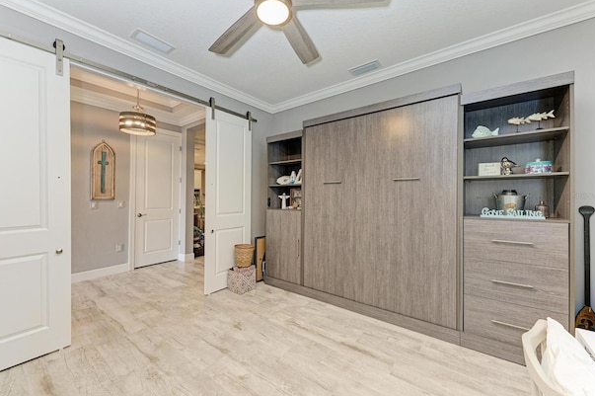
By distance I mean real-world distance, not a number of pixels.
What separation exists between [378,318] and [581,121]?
2.44 m

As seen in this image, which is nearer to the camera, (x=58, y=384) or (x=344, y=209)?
(x=58, y=384)

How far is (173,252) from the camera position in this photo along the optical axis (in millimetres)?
4941

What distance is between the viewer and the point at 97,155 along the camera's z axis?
3.84m

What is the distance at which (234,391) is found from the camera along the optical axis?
5.41 ft

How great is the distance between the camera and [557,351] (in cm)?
75

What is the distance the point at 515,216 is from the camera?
2039 mm

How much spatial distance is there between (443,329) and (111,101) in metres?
5.33

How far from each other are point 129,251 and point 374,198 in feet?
13.5

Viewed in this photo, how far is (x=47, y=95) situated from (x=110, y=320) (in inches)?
84.6

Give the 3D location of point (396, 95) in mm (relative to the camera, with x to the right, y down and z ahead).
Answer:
(1166, -1220, 2990)

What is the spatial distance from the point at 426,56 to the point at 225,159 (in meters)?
2.67

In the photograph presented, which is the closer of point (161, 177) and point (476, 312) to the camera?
point (476, 312)

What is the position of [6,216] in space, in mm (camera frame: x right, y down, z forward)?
(-2130, 136, 1782)

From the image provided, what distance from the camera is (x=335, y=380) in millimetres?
1775

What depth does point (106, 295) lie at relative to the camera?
3148 mm

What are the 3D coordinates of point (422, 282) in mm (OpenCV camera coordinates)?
(1178, 799, 2398)

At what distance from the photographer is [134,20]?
2.12m

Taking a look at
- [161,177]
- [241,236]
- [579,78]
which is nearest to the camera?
[579,78]

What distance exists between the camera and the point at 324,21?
2161 millimetres

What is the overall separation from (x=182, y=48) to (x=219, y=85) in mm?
804

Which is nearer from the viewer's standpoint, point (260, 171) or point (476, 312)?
point (476, 312)

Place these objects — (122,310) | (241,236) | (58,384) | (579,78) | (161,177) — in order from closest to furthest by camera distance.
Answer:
(58,384)
(579,78)
(122,310)
(241,236)
(161,177)
